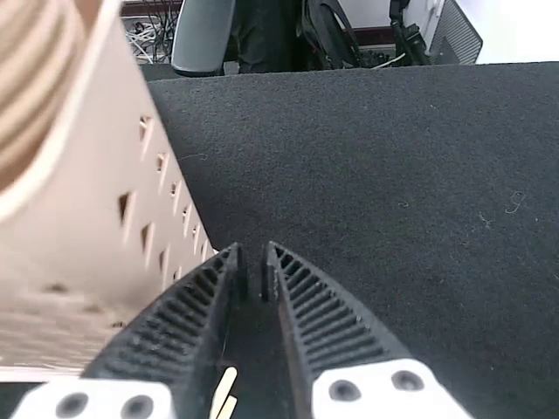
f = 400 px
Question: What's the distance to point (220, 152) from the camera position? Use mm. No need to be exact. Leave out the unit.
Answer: 300

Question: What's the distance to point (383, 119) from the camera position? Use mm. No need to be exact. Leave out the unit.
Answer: 310

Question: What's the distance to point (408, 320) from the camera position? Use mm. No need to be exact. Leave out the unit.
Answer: 211

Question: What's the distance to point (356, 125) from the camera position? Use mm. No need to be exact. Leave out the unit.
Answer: 308

